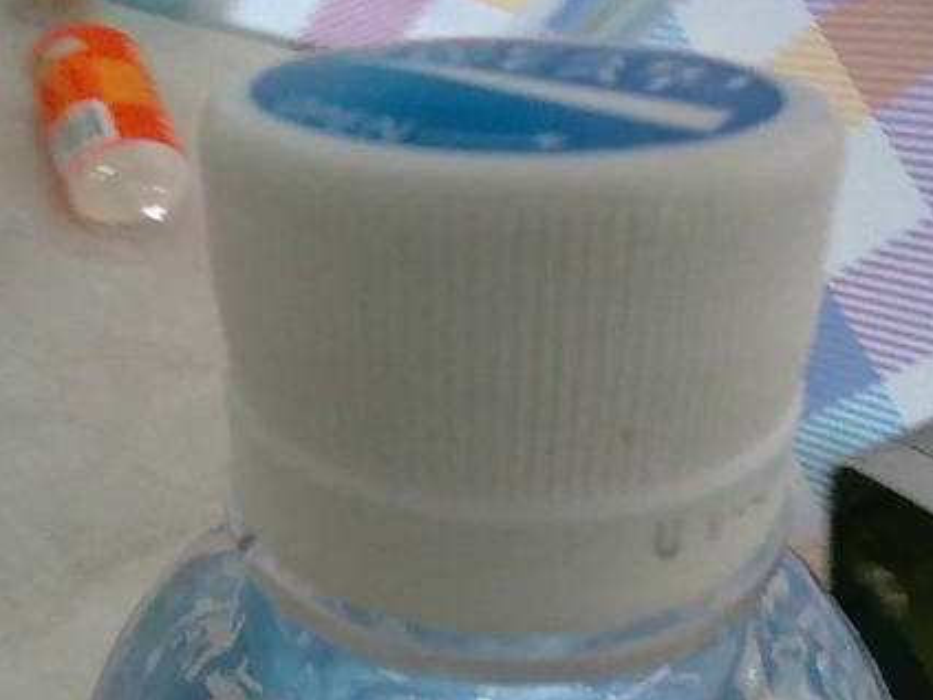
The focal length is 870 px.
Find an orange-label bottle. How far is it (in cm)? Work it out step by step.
Position in the image: (98, 93)
Edge pixels: (41, 105), (153, 81)
Size in the image = √((153 - 41)² + (105 - 81)²) = 115 px
True size ≈ 5.4 cm
Distance from the camera = focal length · true size / size in the image = 870 · 5.4 / 115 = 40.9 cm
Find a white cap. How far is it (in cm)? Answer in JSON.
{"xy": [519, 266], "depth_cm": 5.5}
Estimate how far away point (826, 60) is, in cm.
65.4
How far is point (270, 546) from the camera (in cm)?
6.9
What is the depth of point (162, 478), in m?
0.40
